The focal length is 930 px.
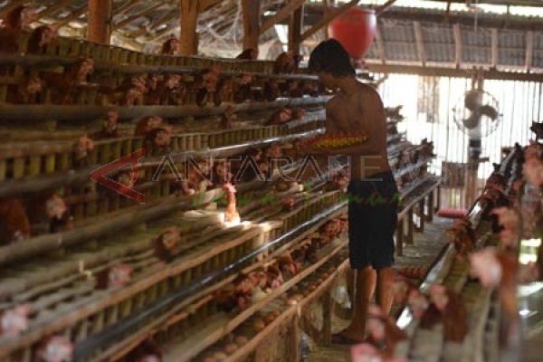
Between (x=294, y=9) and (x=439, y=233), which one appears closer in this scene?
(x=294, y=9)

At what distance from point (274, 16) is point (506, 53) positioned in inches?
424

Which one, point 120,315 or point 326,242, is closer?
point 120,315

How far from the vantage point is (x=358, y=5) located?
59.3ft

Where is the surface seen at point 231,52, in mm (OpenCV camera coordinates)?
(-959, -3048, 22219)

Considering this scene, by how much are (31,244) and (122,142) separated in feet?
4.65

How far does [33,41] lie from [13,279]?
172 cm

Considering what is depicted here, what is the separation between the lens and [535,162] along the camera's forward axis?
5.19 meters

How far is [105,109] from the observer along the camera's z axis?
605 centimetres

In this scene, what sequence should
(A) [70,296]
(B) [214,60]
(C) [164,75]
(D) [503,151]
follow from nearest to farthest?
(A) [70,296] < (C) [164,75] < (B) [214,60] < (D) [503,151]

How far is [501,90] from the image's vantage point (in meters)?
22.2

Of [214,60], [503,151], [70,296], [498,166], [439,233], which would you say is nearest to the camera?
[70,296]

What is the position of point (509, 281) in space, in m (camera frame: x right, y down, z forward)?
(0.91, 0.38, 3.55)

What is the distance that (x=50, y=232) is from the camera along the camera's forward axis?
493 centimetres

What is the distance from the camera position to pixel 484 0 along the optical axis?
1850 centimetres

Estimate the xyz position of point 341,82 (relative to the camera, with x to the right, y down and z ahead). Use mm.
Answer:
(544, -761, 7234)

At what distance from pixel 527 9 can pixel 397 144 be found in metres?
6.20

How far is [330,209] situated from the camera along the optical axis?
9.72 m

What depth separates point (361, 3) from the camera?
65.2 ft

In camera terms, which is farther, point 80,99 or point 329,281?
point 329,281

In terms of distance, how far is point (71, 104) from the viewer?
5.85m

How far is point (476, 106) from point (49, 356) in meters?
14.7

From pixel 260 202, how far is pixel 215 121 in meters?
0.80
